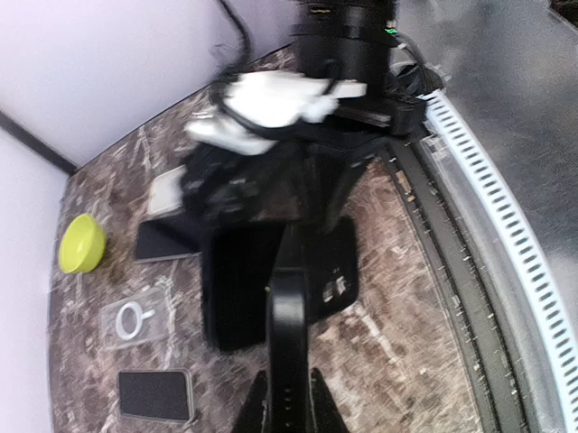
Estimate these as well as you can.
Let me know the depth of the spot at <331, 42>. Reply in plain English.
I'd estimate 14 centimetres.
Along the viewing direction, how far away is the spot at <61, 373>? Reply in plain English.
It's 43 centimetres away.
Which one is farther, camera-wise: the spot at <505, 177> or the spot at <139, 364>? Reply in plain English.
The spot at <139, 364>, it's more distant.
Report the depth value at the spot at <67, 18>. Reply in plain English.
That's 43 centimetres.
